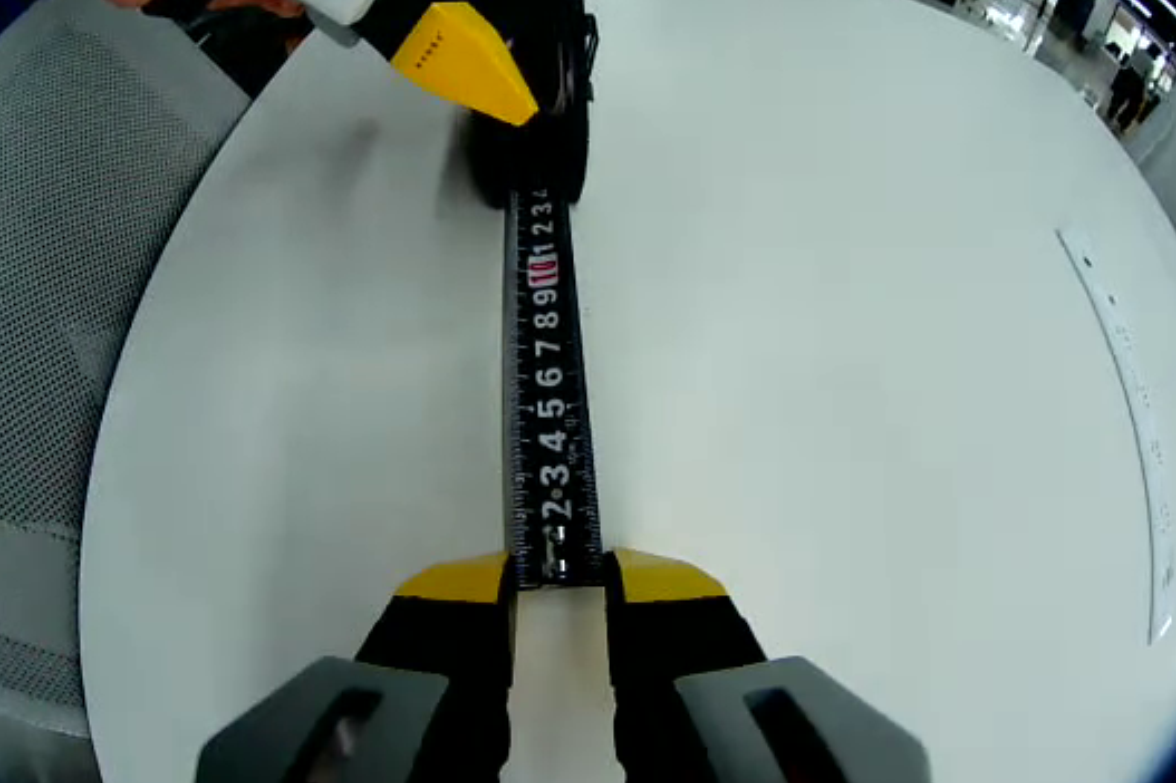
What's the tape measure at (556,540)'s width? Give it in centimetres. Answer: 2.4 cm
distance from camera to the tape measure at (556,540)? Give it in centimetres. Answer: 11.4 cm
